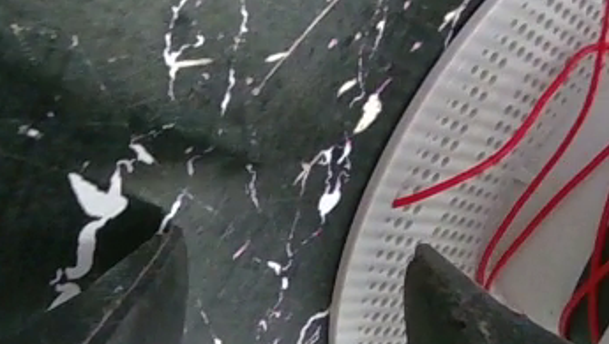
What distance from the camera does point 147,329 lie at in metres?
0.113

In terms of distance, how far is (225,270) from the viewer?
0.164 metres

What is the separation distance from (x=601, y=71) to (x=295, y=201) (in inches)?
4.24

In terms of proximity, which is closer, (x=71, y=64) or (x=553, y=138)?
(x=71, y=64)

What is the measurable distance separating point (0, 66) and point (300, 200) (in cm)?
7.4

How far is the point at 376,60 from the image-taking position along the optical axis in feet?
0.527

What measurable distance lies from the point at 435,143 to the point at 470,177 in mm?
15

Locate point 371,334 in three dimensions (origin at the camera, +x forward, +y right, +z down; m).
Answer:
(0.210, 0.018, 0.044)

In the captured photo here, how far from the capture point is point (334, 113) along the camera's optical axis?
16.0 centimetres

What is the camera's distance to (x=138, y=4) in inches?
4.71

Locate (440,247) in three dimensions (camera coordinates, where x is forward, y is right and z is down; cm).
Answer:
(21.2, 3.8, 2.1)

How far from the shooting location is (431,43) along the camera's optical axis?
0.168 m

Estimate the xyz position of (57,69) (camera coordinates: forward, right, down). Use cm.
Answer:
(11.7, -3.8, -1.6)

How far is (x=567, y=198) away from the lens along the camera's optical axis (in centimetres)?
21.3

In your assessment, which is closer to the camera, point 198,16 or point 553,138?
point 198,16

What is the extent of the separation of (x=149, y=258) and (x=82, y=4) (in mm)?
43

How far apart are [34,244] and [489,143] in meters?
0.121

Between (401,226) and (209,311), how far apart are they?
0.056 m

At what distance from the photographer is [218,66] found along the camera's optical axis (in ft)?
0.444

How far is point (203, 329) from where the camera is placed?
16.9cm
